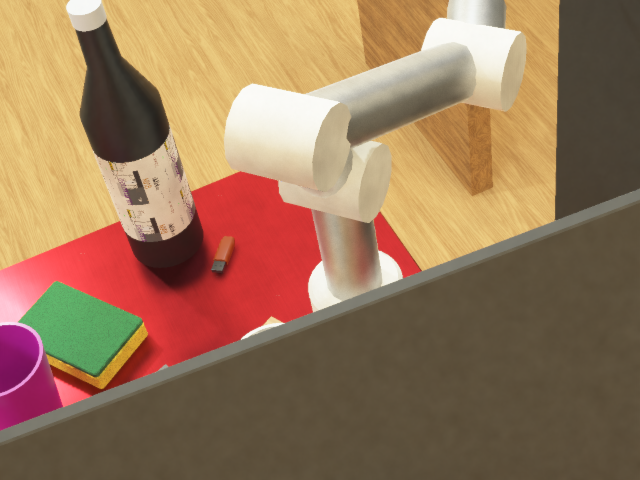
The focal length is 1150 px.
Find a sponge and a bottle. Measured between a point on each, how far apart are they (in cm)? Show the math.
Sponge: pixel (84, 333), depth ≈ 108.7 cm
Bottle: pixel (134, 146), depth ≈ 104.0 cm
Offset across the image ≈ 18.2 cm
Depth offset = 108.7 - 104.0 = 4.7 cm
Distance = √(offset across the image² + depth offset²) = √(18.2² + 4.7²) = 18.8 cm
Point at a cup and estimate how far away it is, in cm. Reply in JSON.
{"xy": [16, 368], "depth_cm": 103.5}
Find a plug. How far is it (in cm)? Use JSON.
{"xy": [223, 254], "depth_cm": 115.1}
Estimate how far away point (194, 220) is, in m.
1.15
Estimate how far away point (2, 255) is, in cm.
254.2
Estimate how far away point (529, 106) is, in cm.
262.7
